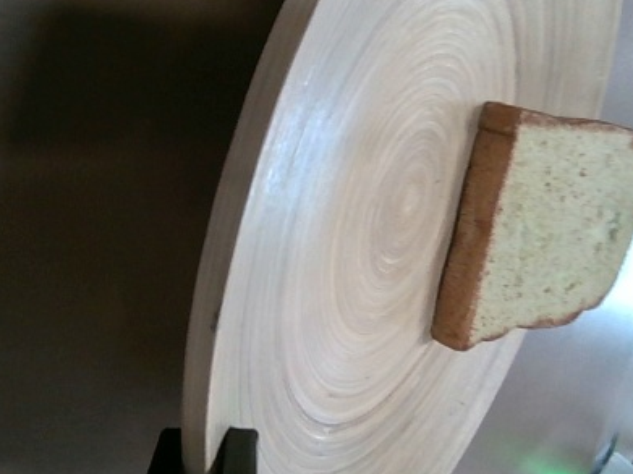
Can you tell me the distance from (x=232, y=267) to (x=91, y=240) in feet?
0.208

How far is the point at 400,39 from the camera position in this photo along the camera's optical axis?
191 millimetres

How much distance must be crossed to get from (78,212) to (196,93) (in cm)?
4.7

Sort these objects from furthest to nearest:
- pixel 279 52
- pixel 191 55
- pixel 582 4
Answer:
pixel 582 4 → pixel 191 55 → pixel 279 52

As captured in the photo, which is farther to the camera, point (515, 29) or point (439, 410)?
point (439, 410)

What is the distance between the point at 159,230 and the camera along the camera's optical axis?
179 mm

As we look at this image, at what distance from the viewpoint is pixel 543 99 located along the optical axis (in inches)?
11.14

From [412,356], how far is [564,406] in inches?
21.29

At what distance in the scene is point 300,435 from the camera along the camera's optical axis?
211mm

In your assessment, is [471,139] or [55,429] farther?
[471,139]

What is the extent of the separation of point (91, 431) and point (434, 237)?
0.489ft

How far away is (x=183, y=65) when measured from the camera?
166mm

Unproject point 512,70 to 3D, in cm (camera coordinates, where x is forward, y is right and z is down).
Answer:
(25.5, 7.6, -6.6)

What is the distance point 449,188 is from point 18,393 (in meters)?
0.173

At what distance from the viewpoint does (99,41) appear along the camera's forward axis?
14.4 cm

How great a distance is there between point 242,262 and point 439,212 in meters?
0.151

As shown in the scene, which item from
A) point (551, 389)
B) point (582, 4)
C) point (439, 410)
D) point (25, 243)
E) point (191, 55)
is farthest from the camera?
point (551, 389)

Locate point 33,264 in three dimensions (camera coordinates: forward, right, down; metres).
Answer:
(0.150, -0.071, 0.007)

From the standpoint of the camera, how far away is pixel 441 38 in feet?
0.684

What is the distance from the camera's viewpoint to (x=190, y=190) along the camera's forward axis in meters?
0.183

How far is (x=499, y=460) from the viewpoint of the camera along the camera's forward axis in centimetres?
58.7

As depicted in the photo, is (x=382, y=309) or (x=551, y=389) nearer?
(x=382, y=309)

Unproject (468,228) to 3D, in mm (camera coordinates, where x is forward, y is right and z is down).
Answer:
(263, 61, -3)
